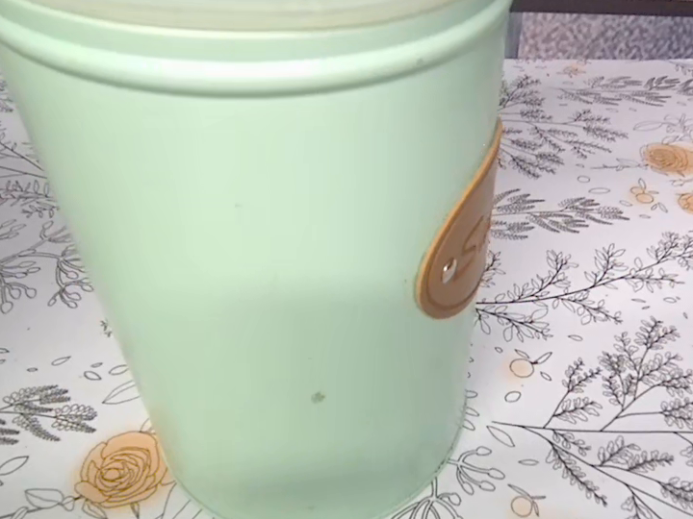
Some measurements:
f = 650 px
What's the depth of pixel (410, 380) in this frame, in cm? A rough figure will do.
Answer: 16 centimetres
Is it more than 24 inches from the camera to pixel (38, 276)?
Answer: no
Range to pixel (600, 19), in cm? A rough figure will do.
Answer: 44 centimetres
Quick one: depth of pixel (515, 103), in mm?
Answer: 379 millimetres
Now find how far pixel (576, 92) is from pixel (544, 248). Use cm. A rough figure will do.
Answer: 15 centimetres
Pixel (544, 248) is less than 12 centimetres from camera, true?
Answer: no
